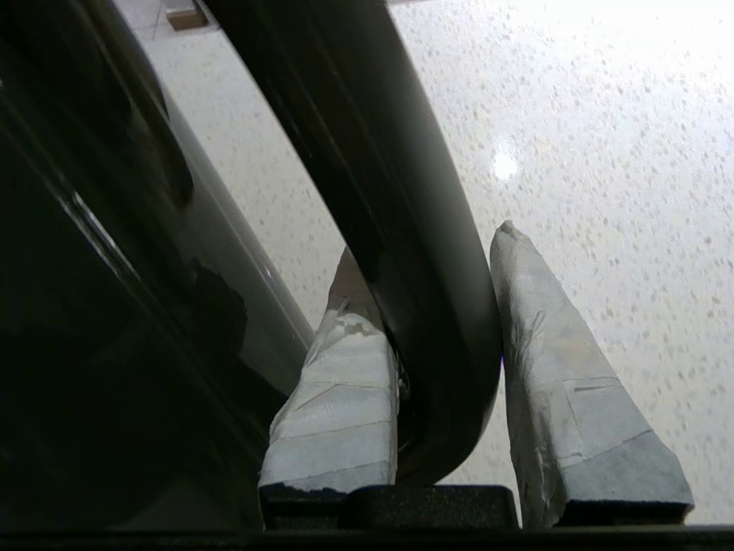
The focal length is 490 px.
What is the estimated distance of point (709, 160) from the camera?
1.034ft

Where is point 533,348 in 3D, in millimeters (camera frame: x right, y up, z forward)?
(30, -13, 87)

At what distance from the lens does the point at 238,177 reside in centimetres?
39.6

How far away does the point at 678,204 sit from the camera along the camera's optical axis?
30.7cm

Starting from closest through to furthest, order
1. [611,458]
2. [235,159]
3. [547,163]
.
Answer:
[611,458] → [547,163] → [235,159]

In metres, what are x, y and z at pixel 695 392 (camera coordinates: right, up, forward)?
(0.183, -0.065, 0.259)

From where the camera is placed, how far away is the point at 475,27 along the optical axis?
1.354ft

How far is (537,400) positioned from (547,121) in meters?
0.328

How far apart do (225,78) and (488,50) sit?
224 millimetres

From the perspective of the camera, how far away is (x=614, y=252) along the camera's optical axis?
0.304m

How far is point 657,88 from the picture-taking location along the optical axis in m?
0.348

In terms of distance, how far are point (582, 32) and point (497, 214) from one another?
18.4cm

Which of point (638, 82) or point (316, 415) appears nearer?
point (316, 415)

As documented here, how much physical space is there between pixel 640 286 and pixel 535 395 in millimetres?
254

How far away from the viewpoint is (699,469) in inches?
9.60

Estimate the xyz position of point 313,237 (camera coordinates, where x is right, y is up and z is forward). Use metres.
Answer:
(-0.038, 0.027, 0.359)

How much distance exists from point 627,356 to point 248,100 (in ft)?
1.142

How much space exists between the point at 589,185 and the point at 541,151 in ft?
0.140

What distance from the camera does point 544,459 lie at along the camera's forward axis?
0.239 feet

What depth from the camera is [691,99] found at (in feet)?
1.108

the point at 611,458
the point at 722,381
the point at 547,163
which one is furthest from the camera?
the point at 547,163

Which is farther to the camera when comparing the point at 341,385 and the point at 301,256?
the point at 301,256
